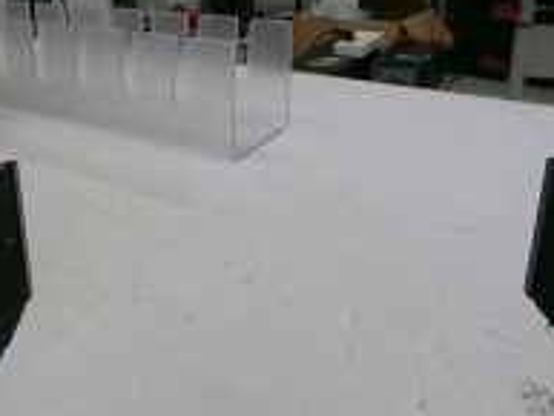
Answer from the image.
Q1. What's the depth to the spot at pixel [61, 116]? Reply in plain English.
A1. Along the camera's viewing axis, the spot at pixel [61, 116] is 15.7 in out.

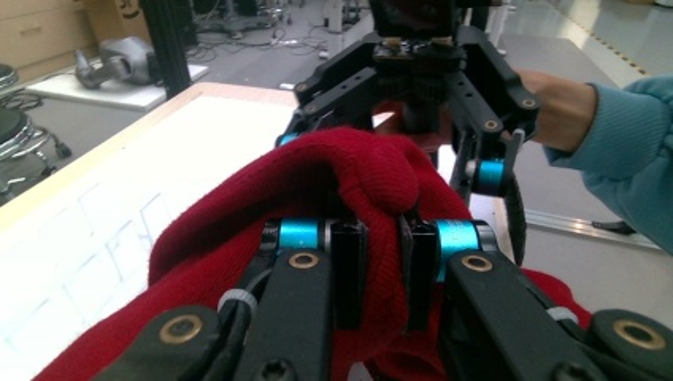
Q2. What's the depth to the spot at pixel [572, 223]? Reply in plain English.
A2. Along the camera's viewing axis, the spot at pixel [572, 223] is 55.1 in out.

